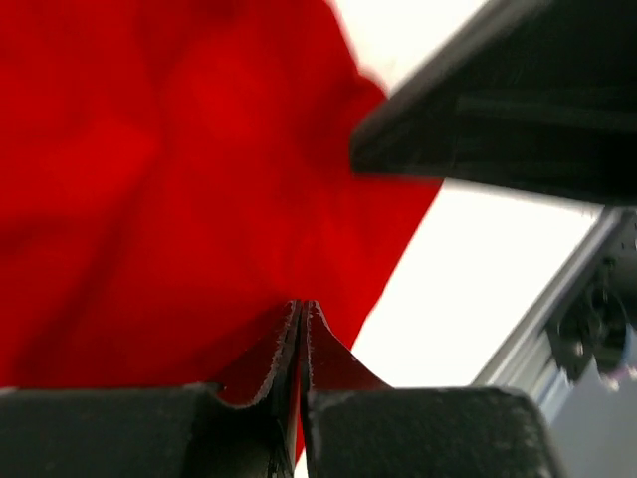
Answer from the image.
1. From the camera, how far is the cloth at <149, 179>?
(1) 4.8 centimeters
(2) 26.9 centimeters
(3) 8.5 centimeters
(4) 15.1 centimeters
4
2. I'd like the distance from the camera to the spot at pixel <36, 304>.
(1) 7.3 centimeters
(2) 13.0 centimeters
2
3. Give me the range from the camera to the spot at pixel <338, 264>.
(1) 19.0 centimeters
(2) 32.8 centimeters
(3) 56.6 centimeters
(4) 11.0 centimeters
1
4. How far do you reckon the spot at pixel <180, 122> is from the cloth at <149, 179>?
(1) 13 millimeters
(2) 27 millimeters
2
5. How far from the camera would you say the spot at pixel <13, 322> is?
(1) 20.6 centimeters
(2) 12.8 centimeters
2
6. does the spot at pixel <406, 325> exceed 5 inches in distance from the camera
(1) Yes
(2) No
1
